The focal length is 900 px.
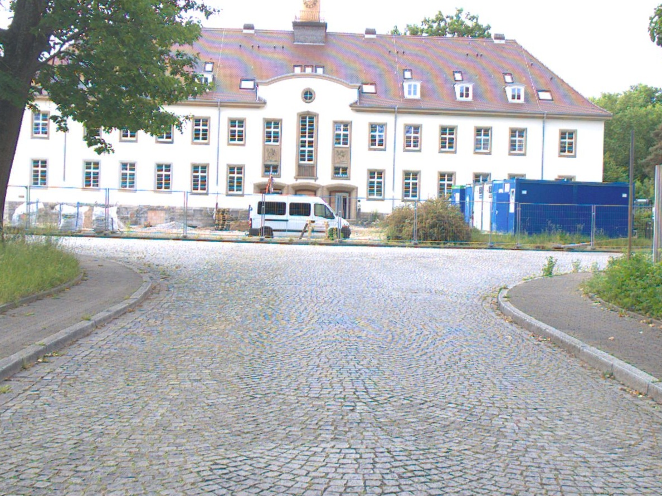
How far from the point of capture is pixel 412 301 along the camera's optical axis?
606 inches

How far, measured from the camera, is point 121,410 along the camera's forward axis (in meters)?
7.02

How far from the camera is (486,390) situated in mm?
7927

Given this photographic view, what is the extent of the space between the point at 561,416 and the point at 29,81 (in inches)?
642

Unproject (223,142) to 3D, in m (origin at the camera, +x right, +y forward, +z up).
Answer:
(-8.97, 74.64, 8.33)

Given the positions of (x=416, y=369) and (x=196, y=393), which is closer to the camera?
(x=196, y=393)

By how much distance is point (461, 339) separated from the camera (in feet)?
36.4

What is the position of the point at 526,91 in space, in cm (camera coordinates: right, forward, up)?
(1688, 7715, 1288)

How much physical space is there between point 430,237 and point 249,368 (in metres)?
33.9

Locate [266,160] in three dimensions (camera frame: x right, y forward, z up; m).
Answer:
(-5.37, 74.83, 6.99)

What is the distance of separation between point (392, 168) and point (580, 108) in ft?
54.7

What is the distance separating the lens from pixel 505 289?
1808 centimetres

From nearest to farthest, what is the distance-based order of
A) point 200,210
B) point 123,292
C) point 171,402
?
point 171,402, point 123,292, point 200,210

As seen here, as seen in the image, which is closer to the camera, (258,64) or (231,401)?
(231,401)

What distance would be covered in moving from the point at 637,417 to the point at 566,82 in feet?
245

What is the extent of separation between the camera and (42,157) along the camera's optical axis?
74.2 meters

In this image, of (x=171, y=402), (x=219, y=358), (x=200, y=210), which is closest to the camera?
(x=171, y=402)

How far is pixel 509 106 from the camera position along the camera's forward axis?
7500 centimetres

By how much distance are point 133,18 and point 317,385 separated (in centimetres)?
1224

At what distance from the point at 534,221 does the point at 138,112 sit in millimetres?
29132

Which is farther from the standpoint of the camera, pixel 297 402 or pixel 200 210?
pixel 200 210

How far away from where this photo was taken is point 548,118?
75515 mm

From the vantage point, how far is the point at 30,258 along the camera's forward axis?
15.9 m
